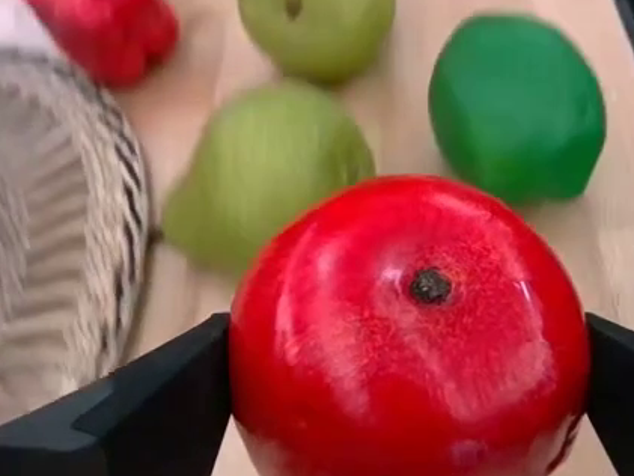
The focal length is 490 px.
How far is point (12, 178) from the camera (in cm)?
25.8
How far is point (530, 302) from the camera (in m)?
0.084
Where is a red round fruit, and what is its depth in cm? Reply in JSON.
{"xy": [408, 342], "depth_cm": 7.9}
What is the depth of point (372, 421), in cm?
7.5
